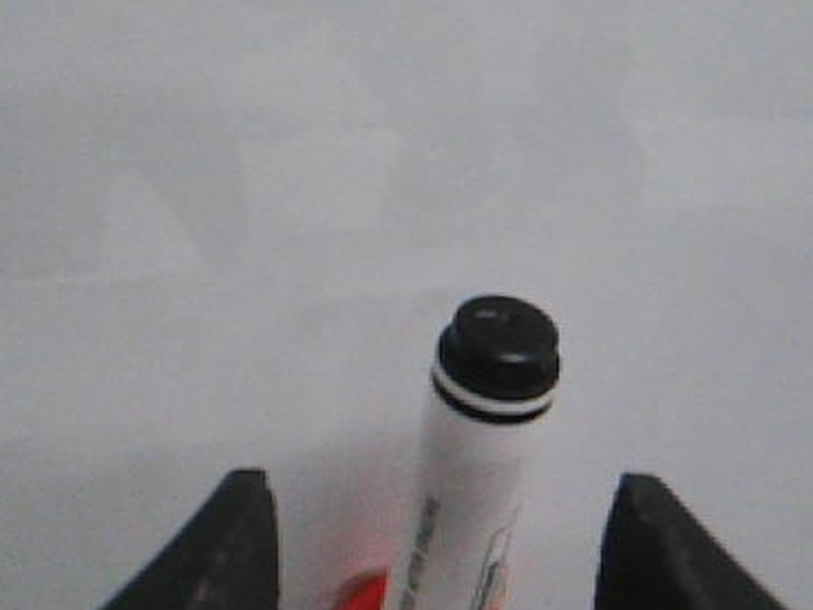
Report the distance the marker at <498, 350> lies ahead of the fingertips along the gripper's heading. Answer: 2.8 centimeters.
